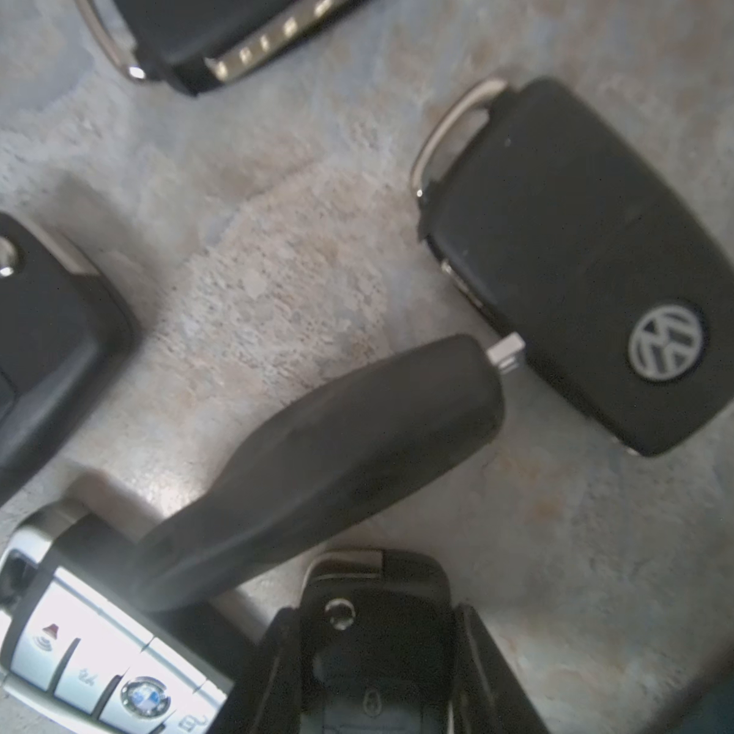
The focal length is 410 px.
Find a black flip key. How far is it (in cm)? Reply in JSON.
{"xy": [588, 263], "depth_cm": 7.2}
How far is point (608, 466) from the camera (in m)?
0.098
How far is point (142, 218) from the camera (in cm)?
8.9
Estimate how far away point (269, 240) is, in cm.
8.9
